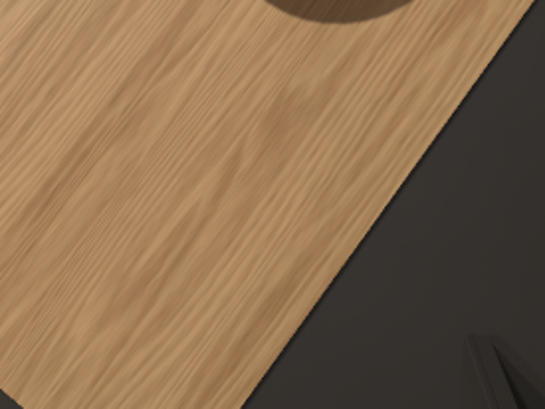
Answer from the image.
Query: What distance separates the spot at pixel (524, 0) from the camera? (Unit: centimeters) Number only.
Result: 40.7
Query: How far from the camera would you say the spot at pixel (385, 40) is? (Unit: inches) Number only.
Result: 16.2
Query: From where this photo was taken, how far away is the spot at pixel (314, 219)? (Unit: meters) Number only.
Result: 0.403
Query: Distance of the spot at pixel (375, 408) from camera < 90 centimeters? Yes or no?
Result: yes
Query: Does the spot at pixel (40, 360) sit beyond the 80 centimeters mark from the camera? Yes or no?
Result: no
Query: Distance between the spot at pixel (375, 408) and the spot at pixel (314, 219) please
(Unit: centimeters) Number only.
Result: 6.9
